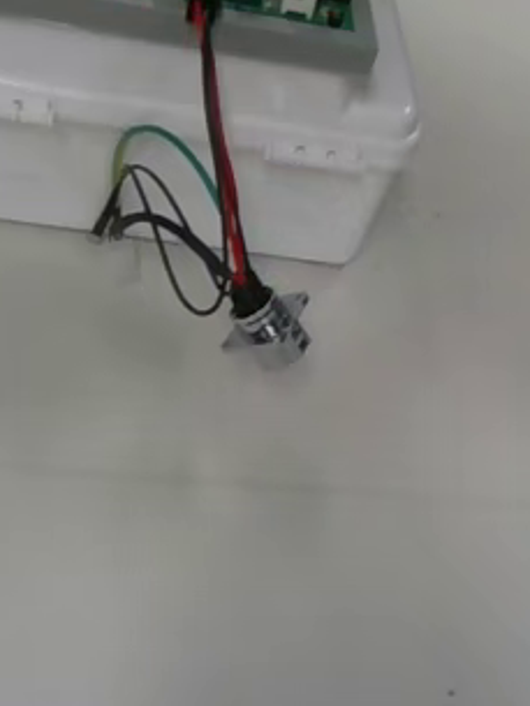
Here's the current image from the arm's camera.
please estimate depth for the spot at pixel (183, 313)

46.6 cm.

distance from the spot at pixel (183, 313) to the spot at pixel (209, 302)?

1.6 cm.

Depth of the spot at pixel (366, 616) from the viewer?

39.4 cm.

Who's farther from the camera here, the spot at pixel (320, 61) or the spot at pixel (209, 302)?

The spot at pixel (209, 302).

